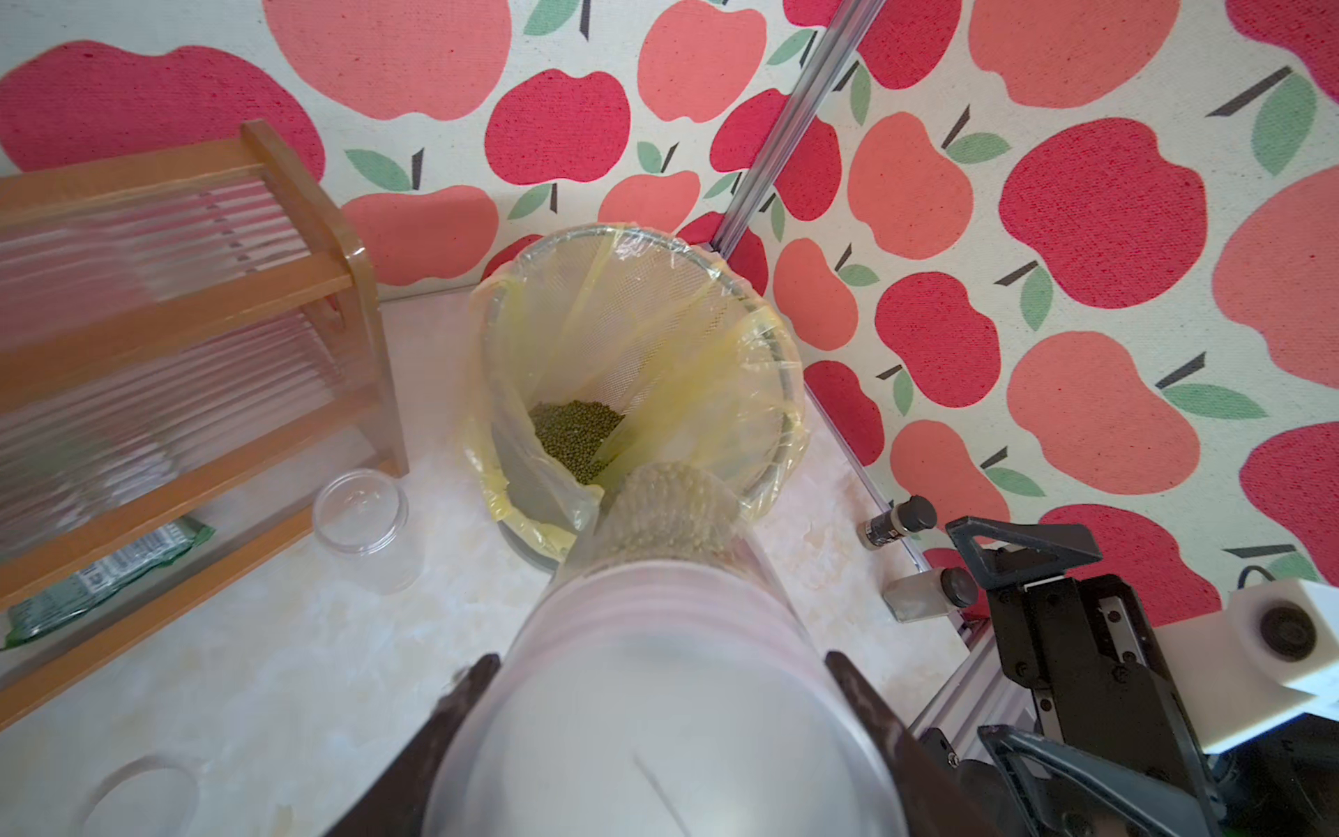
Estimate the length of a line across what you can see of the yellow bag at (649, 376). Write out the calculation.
True size: about 24.6 cm
Edge pixels: (470, 414), (795, 346)
Apparent size = sqrt((795 - 470)^2 + (414 - 346)^2) = 332 px
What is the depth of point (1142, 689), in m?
0.220
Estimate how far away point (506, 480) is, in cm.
32.0
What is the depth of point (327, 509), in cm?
30.4
